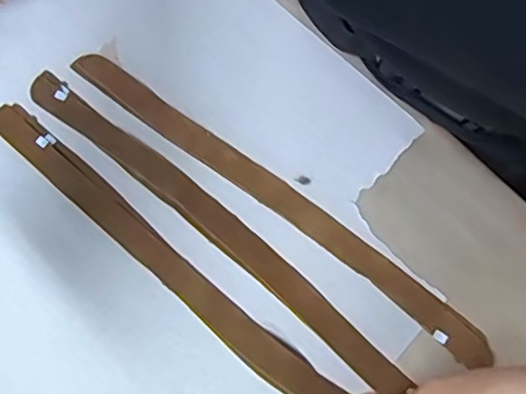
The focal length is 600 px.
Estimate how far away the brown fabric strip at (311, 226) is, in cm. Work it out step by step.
Endpoints: (86, 56), (494, 362)
Real size ≈ 33.0 cm
Size in pixels = √((494 - 86)² + (362 - 56)²) = 510 px
Distance from the camera = focal length · real size / size in pixels = 600 · 33.0 / 510 = 38.8 cm
